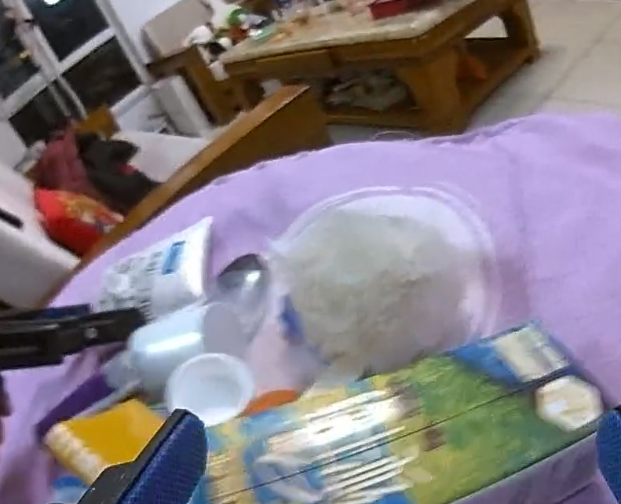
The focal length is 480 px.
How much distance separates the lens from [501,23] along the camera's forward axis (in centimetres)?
203.2

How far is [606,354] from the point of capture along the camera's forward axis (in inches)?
5.81

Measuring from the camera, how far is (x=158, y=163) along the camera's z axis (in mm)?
1617

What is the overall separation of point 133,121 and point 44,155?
1.95 metres

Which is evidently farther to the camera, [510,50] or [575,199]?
[510,50]

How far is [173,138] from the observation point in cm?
187.2

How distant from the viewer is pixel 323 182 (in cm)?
31.6

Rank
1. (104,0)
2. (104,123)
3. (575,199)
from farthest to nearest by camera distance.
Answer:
(104,0), (104,123), (575,199)

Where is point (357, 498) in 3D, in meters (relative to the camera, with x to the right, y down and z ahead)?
(0.010, 0.062, 0.111)

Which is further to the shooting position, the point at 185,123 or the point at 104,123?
the point at 185,123

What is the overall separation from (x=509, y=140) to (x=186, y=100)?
2.90 metres

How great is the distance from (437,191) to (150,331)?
16.8cm

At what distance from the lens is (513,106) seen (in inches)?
65.75

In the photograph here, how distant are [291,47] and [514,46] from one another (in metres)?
0.95

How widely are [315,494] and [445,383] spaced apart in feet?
0.17

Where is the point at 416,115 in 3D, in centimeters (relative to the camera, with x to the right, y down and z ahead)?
(37.4, -50.3, 170.4)

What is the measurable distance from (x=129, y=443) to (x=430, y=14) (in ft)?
5.39

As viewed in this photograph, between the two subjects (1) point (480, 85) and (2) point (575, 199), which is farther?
(1) point (480, 85)

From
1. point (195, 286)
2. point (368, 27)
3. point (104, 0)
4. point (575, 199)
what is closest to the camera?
point (575, 199)

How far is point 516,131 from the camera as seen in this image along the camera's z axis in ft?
0.91

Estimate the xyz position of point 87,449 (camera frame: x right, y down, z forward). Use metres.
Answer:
(-0.086, 0.070, 0.158)

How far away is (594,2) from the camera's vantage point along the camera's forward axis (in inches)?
85.14

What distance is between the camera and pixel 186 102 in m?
2.88
